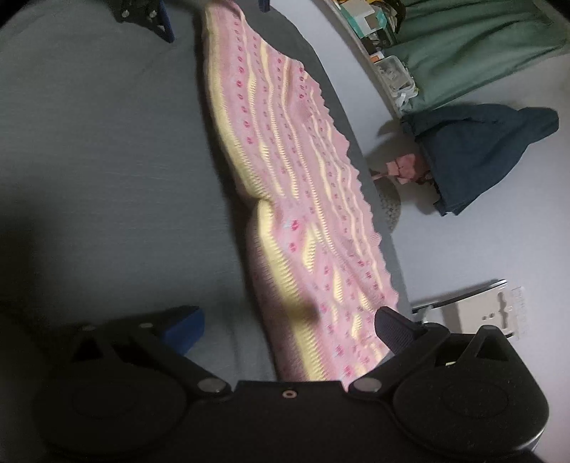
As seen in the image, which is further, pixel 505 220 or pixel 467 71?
pixel 505 220

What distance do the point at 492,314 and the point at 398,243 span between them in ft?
2.584

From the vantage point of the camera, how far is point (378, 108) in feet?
3.796

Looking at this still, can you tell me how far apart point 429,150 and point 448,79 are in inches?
15.82

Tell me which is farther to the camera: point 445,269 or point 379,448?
point 445,269

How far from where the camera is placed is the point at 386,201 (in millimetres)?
1625

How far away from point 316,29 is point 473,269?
1.524m

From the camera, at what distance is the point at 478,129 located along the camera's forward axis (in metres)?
0.931

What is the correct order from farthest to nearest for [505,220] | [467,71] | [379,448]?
[505,220], [467,71], [379,448]

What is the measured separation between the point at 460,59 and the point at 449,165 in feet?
1.920

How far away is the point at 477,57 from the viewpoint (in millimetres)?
805

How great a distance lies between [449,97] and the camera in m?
1.010

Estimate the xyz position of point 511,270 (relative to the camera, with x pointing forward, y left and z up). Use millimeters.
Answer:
(1212, -1346, -128)

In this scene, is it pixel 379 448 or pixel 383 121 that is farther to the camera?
pixel 383 121

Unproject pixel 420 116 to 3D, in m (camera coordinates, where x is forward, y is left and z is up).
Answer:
(1.104, -0.648, 0.666)

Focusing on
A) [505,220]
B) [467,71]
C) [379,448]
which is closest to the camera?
[379,448]

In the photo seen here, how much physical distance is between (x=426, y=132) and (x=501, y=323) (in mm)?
1212

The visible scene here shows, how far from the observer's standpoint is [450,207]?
119.7cm

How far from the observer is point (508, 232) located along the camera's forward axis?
1209mm

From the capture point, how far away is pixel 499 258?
126.0 cm

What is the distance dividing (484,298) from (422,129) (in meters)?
1.034

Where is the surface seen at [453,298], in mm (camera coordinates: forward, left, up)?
(1384, -988, -298)

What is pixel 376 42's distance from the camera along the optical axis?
3.385 ft
